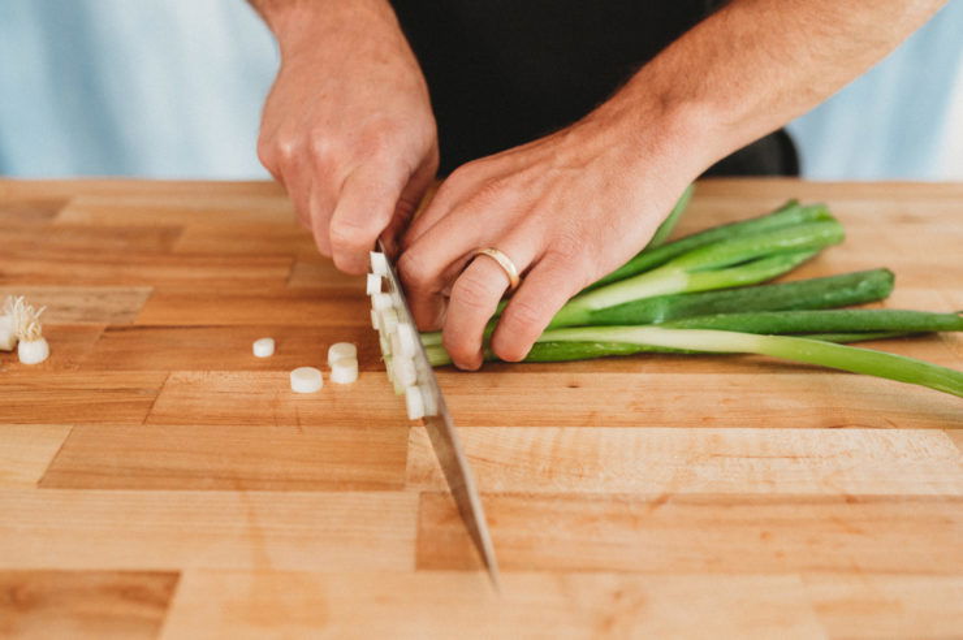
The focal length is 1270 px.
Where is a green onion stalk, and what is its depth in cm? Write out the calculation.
Position in the image: (711, 279)
Edges: (422, 337), (886, 271)
Size in pixels = √((886 - 422)² + (337 - 271)²) = 469 px
True size ≈ 24.9 cm
Distance = focal length × true size / size in pixels = 1270 × 24.9 / 469 = 67.4 cm
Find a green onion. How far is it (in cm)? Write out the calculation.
Position in the image: (738, 301)
Edges: (422, 336), (890, 281)
Size in pixels = √((890 - 422)² + (336 - 281)²) = 471 px
True size ≈ 24.7 cm
Distance = focal length × true size / size in pixels = 1270 × 24.7 / 471 = 66.6 cm
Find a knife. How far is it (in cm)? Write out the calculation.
Position in the image: (441, 424)
Edges: (379, 240), (496, 588)
Size in pixels = √((496 - 379)² + (588 - 240)²) = 367 px
True size ≈ 15.8 cm
Distance = focal length × true size / size in pixels = 1270 × 15.8 / 367 = 54.7 cm
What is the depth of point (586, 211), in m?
0.62
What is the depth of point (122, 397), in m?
0.61
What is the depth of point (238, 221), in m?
0.80
